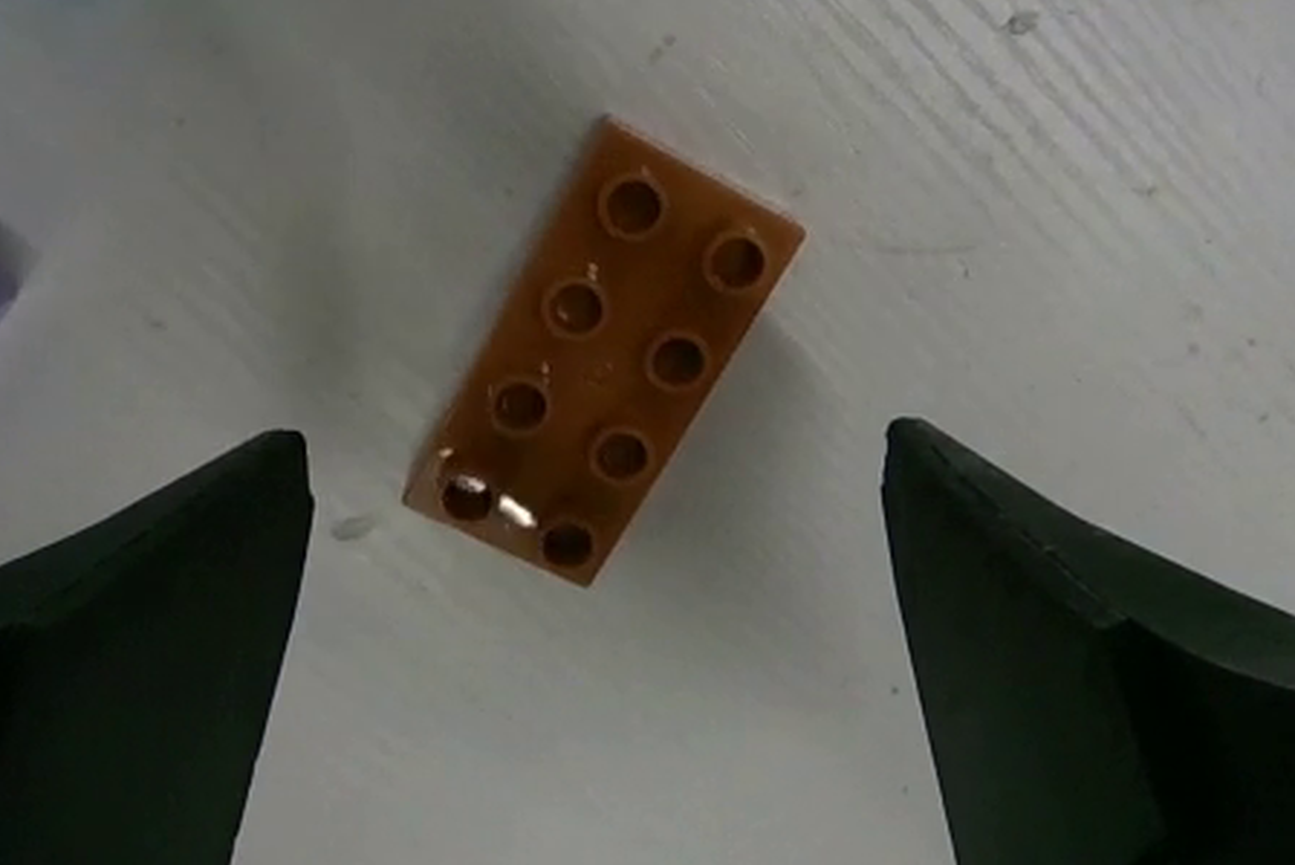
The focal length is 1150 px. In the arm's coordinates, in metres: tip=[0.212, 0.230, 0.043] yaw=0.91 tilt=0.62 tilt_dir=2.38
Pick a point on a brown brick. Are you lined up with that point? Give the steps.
Brown brick: at (617, 345)
Where the gripper would land if it went straight down: (593, 413)
Offset right in the image ≈ 0.003 m
Offset up in the image ≈ 0.010 m
Image right, in the arm's axes = (cos(yaw), sin(yaw)) = (cos(0.91), sin(0.91)) = (0.614, 0.790)
Image up, in the arm's axes = (-sin(yaw), cos(yaw)) = (-0.790, 0.614)
Move = offset right * image right + offset up * image up = 0.003 * (0.614, 0.790) + 0.010 * (-0.790, 0.614) = (-0.006, 0.009) m
New position = tip + move = (0.212, 0.230) + (-0.006, 0.009) = (0.206, 0.239) m
Distance to move = sqrt((-0.006)^2 + 0.009^2) = 0.011 m
Lined up (within 0.02 m)? 0.011 < 0.02, so yes
